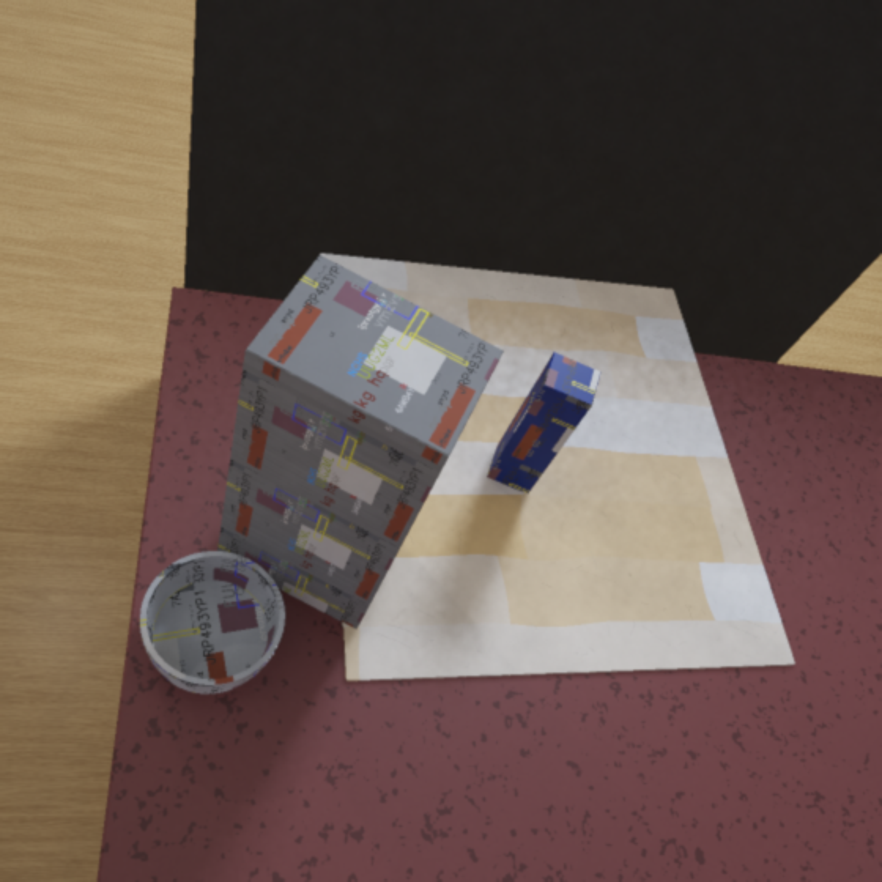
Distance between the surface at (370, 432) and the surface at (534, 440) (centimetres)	25.5 centimeters
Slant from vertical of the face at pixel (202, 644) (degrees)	90 deg
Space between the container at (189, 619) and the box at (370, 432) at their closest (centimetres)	0.5 centimeters
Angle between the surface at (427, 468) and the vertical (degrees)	0 deg
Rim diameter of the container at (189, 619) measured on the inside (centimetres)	8.5 centimeters
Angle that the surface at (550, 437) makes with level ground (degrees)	90 deg
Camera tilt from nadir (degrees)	36 deg
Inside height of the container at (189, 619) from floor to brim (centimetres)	3.3 centimeters
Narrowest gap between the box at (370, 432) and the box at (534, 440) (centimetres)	9.8 centimeters
